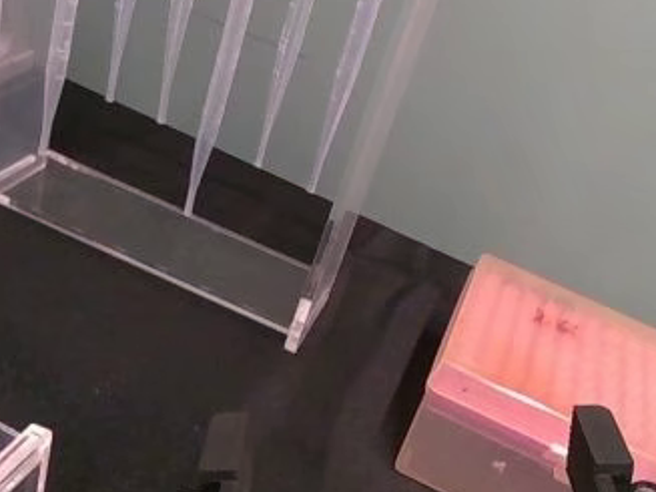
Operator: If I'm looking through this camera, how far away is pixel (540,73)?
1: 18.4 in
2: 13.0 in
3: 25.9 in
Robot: 3
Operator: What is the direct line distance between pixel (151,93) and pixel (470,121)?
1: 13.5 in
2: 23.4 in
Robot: 1
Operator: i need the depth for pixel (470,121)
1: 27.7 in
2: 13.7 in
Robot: 1
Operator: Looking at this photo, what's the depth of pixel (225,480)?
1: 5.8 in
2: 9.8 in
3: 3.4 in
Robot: 1
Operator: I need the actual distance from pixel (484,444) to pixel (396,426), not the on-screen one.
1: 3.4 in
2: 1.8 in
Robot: 2
